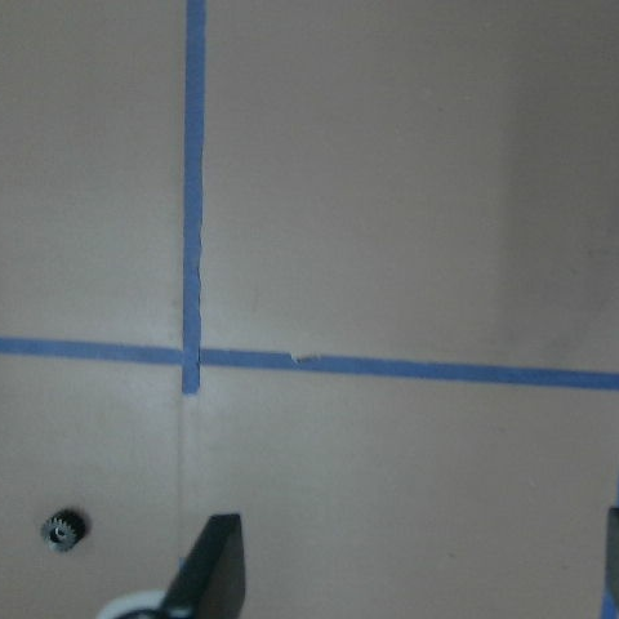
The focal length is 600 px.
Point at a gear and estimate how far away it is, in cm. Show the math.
Pixel: (62, 529)
Opposite edges: (48, 545), (79, 514)
Span in pixels = √((79 − 48)² + (545 − 514)²) = 44 px
Actual span ≈ 2.5 cm
Depth = focal length × actual span / span in pixels = 600 × 2.5 / 44 = 34.1 cm
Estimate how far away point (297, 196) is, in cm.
31.1
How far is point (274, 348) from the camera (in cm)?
32.6
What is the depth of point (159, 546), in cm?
35.0
